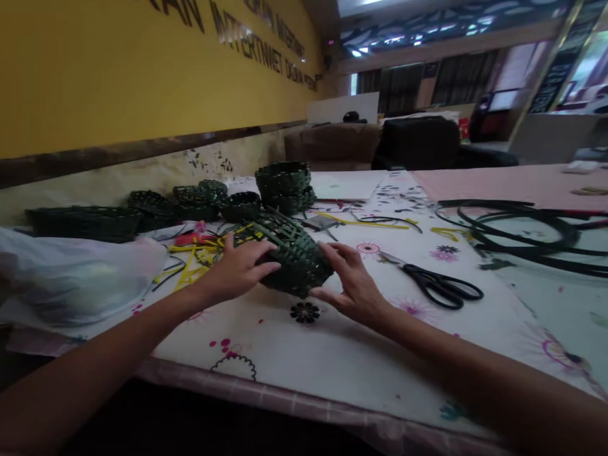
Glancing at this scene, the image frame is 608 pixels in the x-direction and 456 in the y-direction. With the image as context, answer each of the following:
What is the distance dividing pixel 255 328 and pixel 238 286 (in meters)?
0.160

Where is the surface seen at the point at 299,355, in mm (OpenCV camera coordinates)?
(-8, 237, 312)

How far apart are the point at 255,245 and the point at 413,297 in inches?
12.19

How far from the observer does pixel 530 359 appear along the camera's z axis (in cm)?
31.3

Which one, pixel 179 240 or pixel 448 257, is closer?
pixel 448 257

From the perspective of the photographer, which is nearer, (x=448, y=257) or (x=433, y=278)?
(x=433, y=278)

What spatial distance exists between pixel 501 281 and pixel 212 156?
3.991ft

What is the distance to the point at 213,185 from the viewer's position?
942 millimetres

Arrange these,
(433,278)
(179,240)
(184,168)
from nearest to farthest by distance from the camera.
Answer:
(433,278) < (179,240) < (184,168)

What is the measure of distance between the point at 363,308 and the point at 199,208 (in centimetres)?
63.8

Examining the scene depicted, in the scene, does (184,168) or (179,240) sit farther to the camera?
(184,168)

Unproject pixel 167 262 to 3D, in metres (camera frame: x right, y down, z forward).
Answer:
(-0.359, 0.121, 0.536)

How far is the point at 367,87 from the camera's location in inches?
174.19

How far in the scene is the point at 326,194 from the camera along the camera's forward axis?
0.910 meters

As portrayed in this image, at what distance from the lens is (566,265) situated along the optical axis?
19.45 inches

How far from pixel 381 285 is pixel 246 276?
289 mm

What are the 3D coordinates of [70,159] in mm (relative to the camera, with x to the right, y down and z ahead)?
(-1921, -745, 1565)

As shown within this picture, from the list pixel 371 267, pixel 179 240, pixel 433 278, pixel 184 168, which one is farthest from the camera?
pixel 184 168

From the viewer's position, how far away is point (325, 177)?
43.84 inches

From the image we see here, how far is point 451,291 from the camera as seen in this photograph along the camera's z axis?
1.355 ft

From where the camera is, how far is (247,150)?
1.449 m

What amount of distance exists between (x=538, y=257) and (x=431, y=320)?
13.02 inches

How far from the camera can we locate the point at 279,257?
1.075ft
